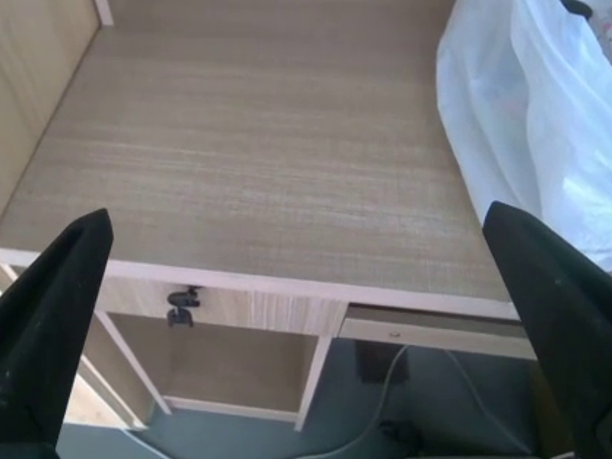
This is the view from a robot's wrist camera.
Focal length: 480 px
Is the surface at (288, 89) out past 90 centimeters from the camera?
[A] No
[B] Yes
A
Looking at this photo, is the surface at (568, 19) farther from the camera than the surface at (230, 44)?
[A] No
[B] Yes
A
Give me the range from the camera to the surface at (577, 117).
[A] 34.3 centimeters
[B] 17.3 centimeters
A
